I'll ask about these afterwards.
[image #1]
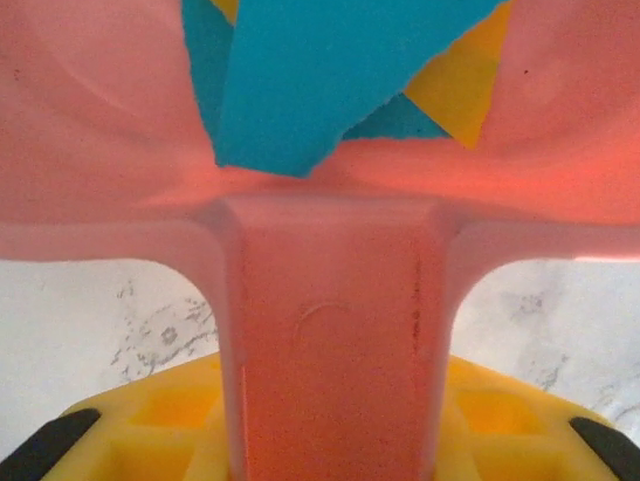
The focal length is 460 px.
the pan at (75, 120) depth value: 8.1 centimeters
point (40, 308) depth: 12.1 centimeters
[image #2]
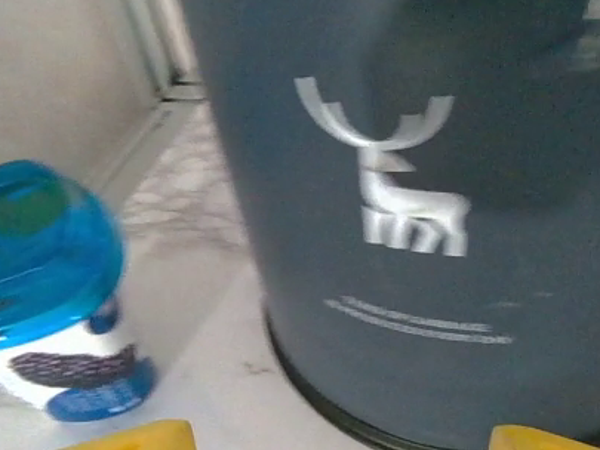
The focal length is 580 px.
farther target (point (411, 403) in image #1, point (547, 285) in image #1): point (547, 285) in image #1
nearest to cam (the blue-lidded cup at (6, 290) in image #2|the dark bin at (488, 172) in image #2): the dark bin
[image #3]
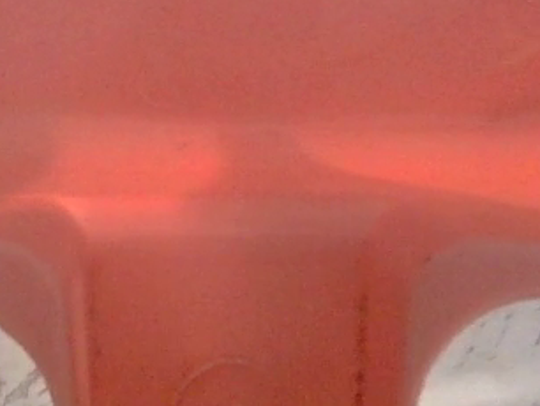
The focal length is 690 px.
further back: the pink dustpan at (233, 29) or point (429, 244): the pink dustpan at (233, 29)
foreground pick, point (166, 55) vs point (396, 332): point (396, 332)
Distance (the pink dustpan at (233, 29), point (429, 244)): 3.9 centimeters
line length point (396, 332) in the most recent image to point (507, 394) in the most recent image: 9.5 centimeters
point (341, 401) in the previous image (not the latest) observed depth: 25.9 centimeters
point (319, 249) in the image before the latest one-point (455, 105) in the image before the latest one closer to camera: point (455, 105) in the image before the latest one
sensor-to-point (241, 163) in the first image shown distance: 7.7 centimeters
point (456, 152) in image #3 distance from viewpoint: 7.1 centimeters
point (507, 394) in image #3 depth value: 13.5 centimeters
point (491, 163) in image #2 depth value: 13.8 centimeters
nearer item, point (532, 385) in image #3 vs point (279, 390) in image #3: point (279, 390) in image #3
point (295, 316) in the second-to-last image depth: 23.8 centimeters
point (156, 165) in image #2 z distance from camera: 46.3 centimeters
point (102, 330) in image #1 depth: 12.5 centimeters
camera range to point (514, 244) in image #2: 15.4 centimeters
